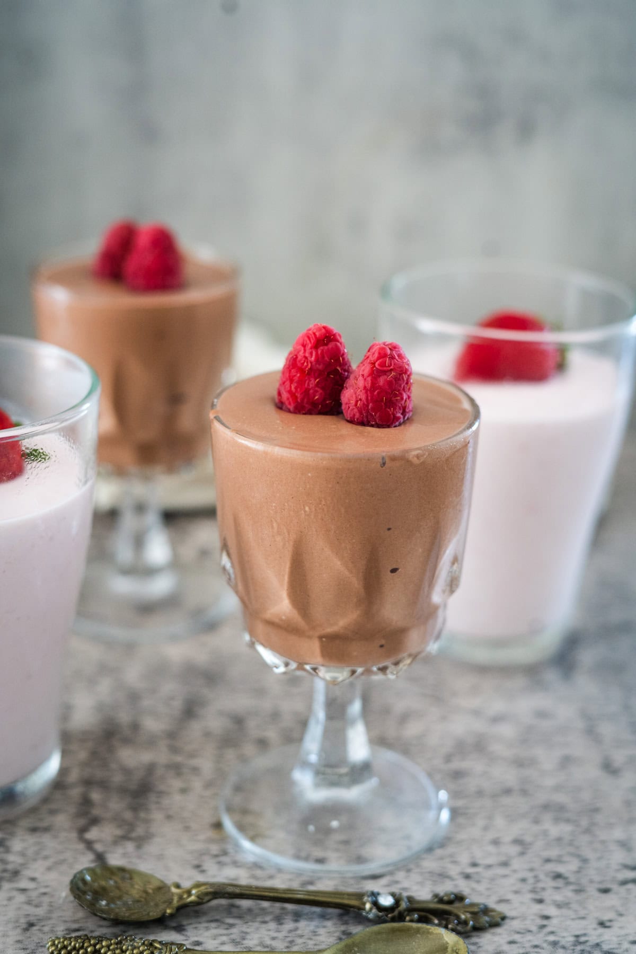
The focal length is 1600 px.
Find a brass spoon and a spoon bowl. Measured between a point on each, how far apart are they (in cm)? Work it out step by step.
Brass spoon: at (166, 899), depth ≈ 43.9 cm
Spoon bowl: at (121, 893), depth ≈ 44.0 cm
Difference in the image plane ≈ 1.2 cm
Depth difference = 44.0 - 43.9 = 0.1 cm
Total distance = √(difference in the image plane² + depth difference²) = √(1.2² + 0.1²) = 1.2 cm
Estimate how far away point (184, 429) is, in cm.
59.5
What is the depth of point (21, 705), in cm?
46.5
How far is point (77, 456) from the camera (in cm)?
45.5
